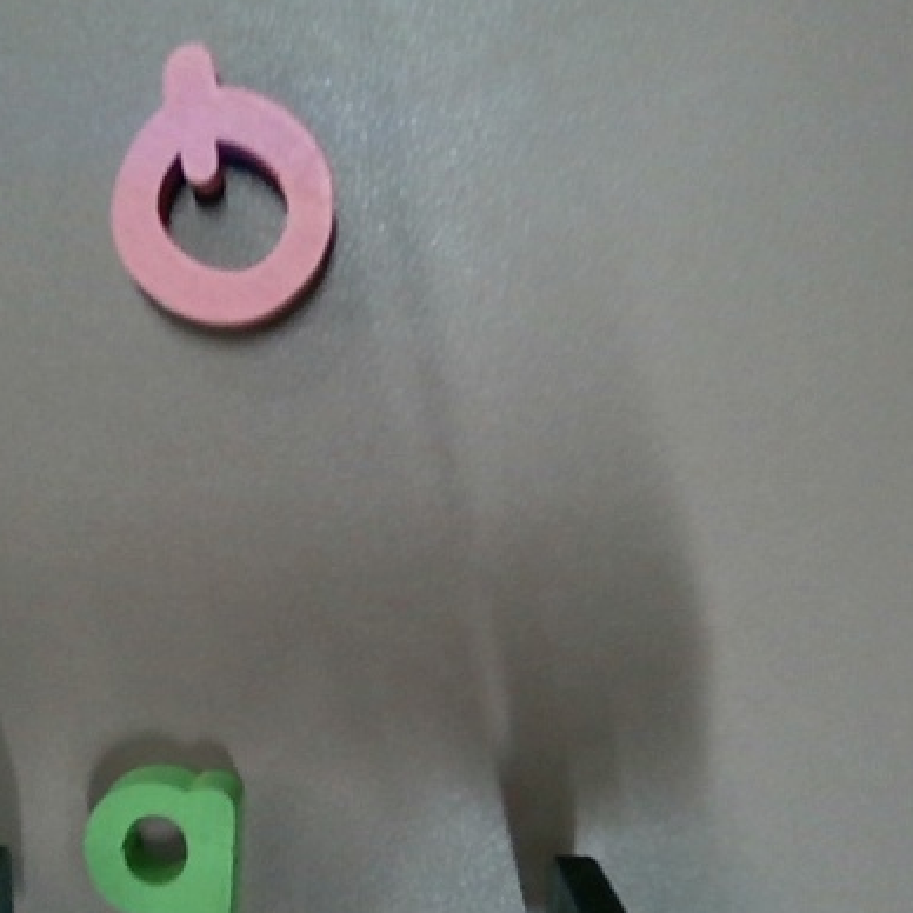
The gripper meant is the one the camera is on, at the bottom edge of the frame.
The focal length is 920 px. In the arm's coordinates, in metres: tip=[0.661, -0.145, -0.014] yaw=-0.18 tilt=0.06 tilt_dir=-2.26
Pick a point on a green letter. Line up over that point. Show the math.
Green letter: pixel (170, 848)
Where the gripper would land: (282, 898)
Offset right in the picture ≈ -0.018 m
Offset up in the picture ≈ 0.014 m
Picture right, in the arm's axes = (cos(yaw), sin(yaw)) = (cos(-0.18), sin(-0.18)) = (0.984, -0.179)
Picture up, in the arm's axes = (-sin(yaw), cos(yaw)) = (0.179, 0.984)
Move = offset right × picture right + offset up × picture up = -0.018 × (0.984, -0.179) + 0.014 × (0.179, 0.984) = (-0.015, 0.017) m
Target = tip + move = (0.661, -0.145) + (-0.015, 0.017) = (0.646, -0.128) m
Length of the move = √((-0.015)² + 0.017²) = 0.023 m
Lined up to begin with (within 0.02 m)? 0.023 ≥ 0.02, so no
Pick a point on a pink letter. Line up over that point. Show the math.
Pink letter: pixel (222, 205)
Where the gripper would land: (282, 898)
Offset right in the picture ≈ -0.005 m
Offset up in the picture ≈ 0.118 m
Picture right, in the arm's axes = (cos(yaw), sin(yaw)) = (cos(-0.18), sin(-0.18)) = (0.984, -0.179)
Picture up, in the arm's axes = (-sin(yaw), cos(yaw)) = (0.179, 0.984)
Move = offset right × picture right + offset up × picture up = -0.005 × (0.984, -0.179) + 0.118 × (0.179, 0.984) = (0.016, 0.117) m
Target = tip + move = (0.661, -0.145) + (0.016, 0.117) = (0.677, -0.028) m
Length of the move = √(0.016² + 0.117²) = 0.118 m
Lined up to begin with (within 0.02 m)? 0.118 ≥ 0.02, so no
